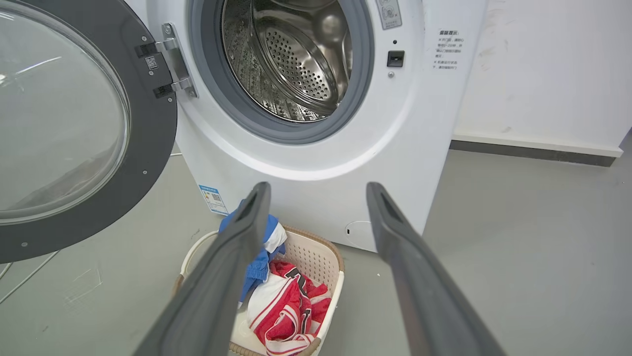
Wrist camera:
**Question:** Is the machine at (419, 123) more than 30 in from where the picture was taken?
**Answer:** nope

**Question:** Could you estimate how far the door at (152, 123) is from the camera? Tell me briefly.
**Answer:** The depth of the door at (152, 123) is 18.1 in.

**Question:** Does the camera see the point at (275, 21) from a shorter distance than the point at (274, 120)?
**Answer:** nope

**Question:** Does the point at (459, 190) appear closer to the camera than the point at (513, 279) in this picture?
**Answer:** nope

